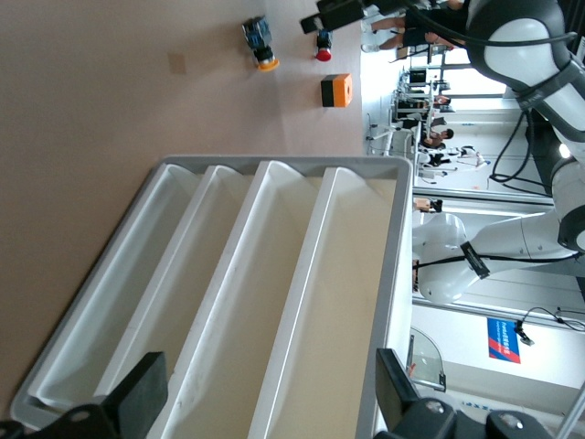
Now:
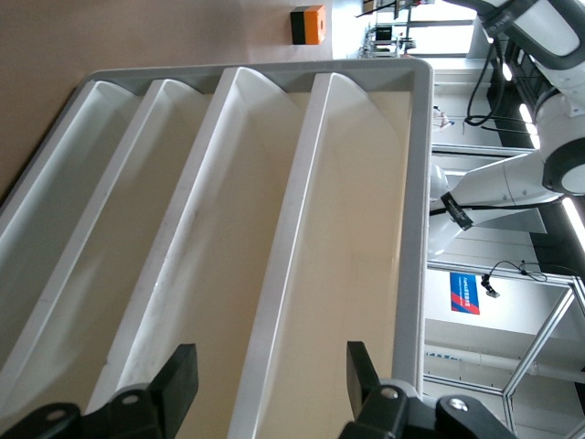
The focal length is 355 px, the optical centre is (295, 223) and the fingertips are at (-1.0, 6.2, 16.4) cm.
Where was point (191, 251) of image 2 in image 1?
[231, 297]
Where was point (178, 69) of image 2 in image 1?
[227, 158]
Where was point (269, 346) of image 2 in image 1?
[280, 368]
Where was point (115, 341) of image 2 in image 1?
[179, 358]
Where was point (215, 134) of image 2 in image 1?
[252, 211]
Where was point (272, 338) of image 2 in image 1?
[283, 363]
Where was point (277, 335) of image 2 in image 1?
[286, 363]
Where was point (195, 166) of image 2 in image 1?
[237, 235]
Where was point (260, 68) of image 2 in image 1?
[287, 160]
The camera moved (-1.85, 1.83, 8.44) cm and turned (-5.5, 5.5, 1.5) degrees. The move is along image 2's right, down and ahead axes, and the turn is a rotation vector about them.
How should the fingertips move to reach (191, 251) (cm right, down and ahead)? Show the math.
In image 1: (231, 297)
Lens distortion: small
Without the rotation = (231, 297) rotated by (5.5, -5.5, -1.5) degrees = (198, 265)
Disparity in y = 265 − 251 = 14 px
Pixels from centre = 265 − 223 = 42 px
Depth = (focal length × move down − pixels from centre × move ahead) ÷ disparity = (355 × 1.83 − 42 × 8.44) ÷ 14 = (649.65 − 354.48) ÷ 14 = 295.17 ÷ 14 = 21.1 cm
Right of the camera = (x − centre x) × depth ÷ focal length = (191 − 295) × 21.1 ÷ 355 = -6.2 cm
Down from the camera = (y − centre y) × depth ÷ focal length = (251 − 223) × 21.1 ÷ 355 = 1.7 cm
Offset = (right, down, depth) − fingertips = (-6.2, 1.7, 21.1) − (-1.0, 6.2, 16.4) = (-5.2, -4.5, 4.7) cm
Would closing now pinch that exact spot? no
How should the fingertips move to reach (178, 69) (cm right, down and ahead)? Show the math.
In image 1: (227, 158)
Lens distortion: small
Without the rotation = (227, 158) rotated by (5.5, -5.5, -1.5) degrees = (187, 122)
Disparity in y = 122 − 69 = 53 px
Pixels from centre = 122 − 223 = -101 px
Depth = (focal length × move down − pixels from centre × move ahead) ÷ disparity = (355 × 1.83 − (-101) × 8.44) ÷ 53 = (649.65 − (-852.44)) ÷ 53 = 1502.09 ÷ 53 = 28.3 cm
Right of the camera = (x − centre x) × depth ÷ focal length = (178 − 295) × 28.3 ÷ 355 = -9.3 cm
Down from the camera = (y − centre y) × depth ÷ focal length = (69 − 223) × 28.3 ÷ 355 = -12.3 cm
Offset = (right, down, depth) − fingertips = (-9.3, -12.3, 28.3) − (-1.0, 6.2, 16.4) = (-8.3, -18.5, 11.9) cm
Would closing now pinch that exact spot? no
